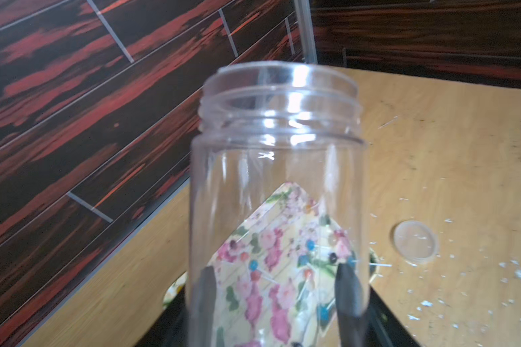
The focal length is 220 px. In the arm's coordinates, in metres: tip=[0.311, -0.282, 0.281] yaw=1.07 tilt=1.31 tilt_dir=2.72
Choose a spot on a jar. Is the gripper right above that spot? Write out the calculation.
Jar: pixel (275, 170)
Where the gripper would land: (271, 276)
Error right in the image: about 0.017 m
Error up in the image: about 0.004 m
Image right, in the arm's axes = (cos(yaw), sin(yaw)) = (cos(1.07), sin(1.07)) = (0.480, 0.877)
Image up, in the arm's axes = (-sin(yaw), cos(yaw)) = (-0.877, 0.480)
Move = error right * image right + error up * image up = 0.017 * (0.480, 0.877) + 0.004 * (-0.877, 0.480) = (0.005, 0.017) m
Target = tip + move = (0.311, -0.282) + (0.005, 0.017) = (0.316, -0.265) m
Length of the move = sqrt(0.005^2 + 0.017^2) = 0.018 m
Lined up (within 0.02 m)? 0.018 < 0.02, so yes
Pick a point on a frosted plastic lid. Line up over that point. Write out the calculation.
Frosted plastic lid: pixel (413, 237)
Where the gripper would land: (271, 276)
Error right in the image: about 0.144 m
Error up in the image: about 0.128 m
Image right, in the arm's axes = (cos(yaw), sin(yaw)) = (cos(1.07), sin(1.07)) = (0.480, 0.877)
Image up, in the arm's axes = (-sin(yaw), cos(yaw)) = (-0.877, 0.480)
Move = error right * image right + error up * image up = 0.144 * (0.480, 0.877) + 0.128 * (-0.877, 0.480) = (-0.043, 0.188) m
Target = tip + move = (0.311, -0.282) + (-0.043, 0.188) = (0.268, -0.094) m
Length of the move = sqrt((-0.043)^2 + 0.188^2) = 0.193 m
Lined up already (within 0.02 m)? 0.193 >= 0.02, so no
